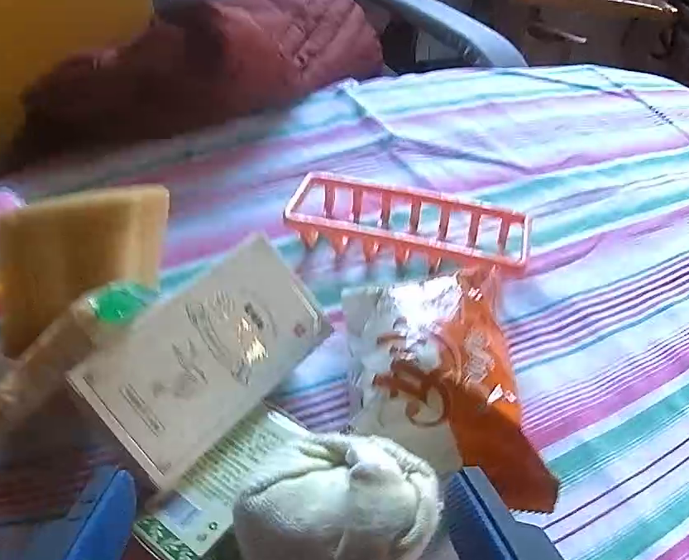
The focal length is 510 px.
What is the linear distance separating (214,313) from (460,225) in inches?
7.49

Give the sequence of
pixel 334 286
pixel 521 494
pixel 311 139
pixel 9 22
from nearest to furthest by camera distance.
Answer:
pixel 521 494
pixel 334 286
pixel 311 139
pixel 9 22

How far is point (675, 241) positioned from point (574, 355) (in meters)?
0.16

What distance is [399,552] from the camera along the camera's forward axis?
0.13 m

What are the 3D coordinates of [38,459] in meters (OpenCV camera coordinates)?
(-0.143, 0.083, 0.197)

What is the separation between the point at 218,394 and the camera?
180 mm

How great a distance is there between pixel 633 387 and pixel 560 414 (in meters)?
0.05

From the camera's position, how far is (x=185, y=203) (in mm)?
345

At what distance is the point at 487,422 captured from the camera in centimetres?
17.2

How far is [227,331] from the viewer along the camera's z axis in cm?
19.1

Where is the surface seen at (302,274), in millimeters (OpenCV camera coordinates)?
(-24, -3, 294)

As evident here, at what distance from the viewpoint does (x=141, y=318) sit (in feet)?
0.57

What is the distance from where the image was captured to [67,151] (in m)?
0.41

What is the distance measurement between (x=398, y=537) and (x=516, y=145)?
35.2cm

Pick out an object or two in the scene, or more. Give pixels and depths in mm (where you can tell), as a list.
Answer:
- beige carton [200,360]: 181 mm
- cream rolled sock [341,517]: 130 mm
- orange rack [407,232]
- maroon jacket [208,62]: 354 mm
- orange snack bag [448,376]: 175 mm

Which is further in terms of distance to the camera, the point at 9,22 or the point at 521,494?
the point at 9,22

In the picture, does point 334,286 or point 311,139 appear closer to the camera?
point 334,286

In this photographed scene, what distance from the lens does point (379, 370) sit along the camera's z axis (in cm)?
18.5
